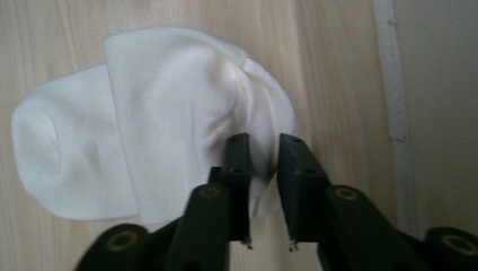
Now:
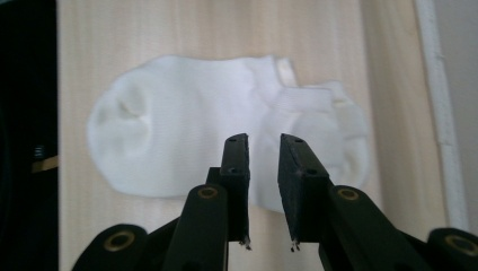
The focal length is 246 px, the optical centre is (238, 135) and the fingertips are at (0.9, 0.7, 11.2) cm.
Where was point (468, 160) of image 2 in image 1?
[419, 163]
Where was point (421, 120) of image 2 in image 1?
[369, 108]
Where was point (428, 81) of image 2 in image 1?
[379, 56]
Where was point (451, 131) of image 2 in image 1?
[403, 122]
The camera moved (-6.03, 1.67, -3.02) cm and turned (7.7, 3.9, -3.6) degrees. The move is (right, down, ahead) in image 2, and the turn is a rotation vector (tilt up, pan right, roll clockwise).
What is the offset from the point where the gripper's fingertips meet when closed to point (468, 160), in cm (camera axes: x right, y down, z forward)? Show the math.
Same point in image 1: (419, 163)
Lens distortion: small
With the camera's turn undone = (419, 163) rotated by (-7.7, -3.9, 3.6) degrees = (396, 206)
Parallax in x = 396 - 468 = -72 px
Pixels from centre = 396 - 238 = 158 px
Depth = (focal length * move right - pixels from centre * move ahead) / parallax = (246 * (-6.03) - 158 * (-3.02)) / (-72) = (-1483.38 - (-477.16)) / (-72) = -1006.22 / (-72) = 14.0 cm
Right of the camera = (x - centre x) * depth / focal length = (468 - 238) * 14.0 / 246 = 13.1 cm
Down from the camera = (y - centre y) * depth / focal length = (160 - 135) * 14.0 / 246 = 1.4 cm
Offset = (right, down, depth) - fingertips = (13.1, 1.4, 14.0) - (0.9, 0.7, 11.2) = (12.2, 0.7, 2.8) cm
Would the fingertips close on that exact spot? no
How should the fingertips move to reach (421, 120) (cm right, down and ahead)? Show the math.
Same point in image 1: (369, 108)
Lens distortion: small
With the camera's turn undone = (369, 108) rotated by (-7.7, -3.9, 3.6) degrees = (348, 149)
Parallax in x = 348 - 421 = -73 px
Pixels from centre = 348 - 238 = 110 px
Depth = (focal length * move right - pixels from centre * move ahead) / parallax = (246 * (-6.03) - 110 * (-3.02)) / (-73) = (-1483.38 - (-332.2)) / (-73) = -1151.18 / (-73) = 15.8 cm
Right of the camera = (x - centre x) * depth / focal length = (421 - 238) * 15.8 / 246 = 11.8 cm
Down from the camera = (y - centre y) * depth / focal length = (120 - 135) * 15.8 / 246 = -1.0 cm
Offset = (right, down, depth) - fingertips = (11.8, -1.0, 15.8) - (0.9, 0.7, 11.2) = (10.9, -1.7, 4.6) cm
Would the fingertips close on that exact spot? no
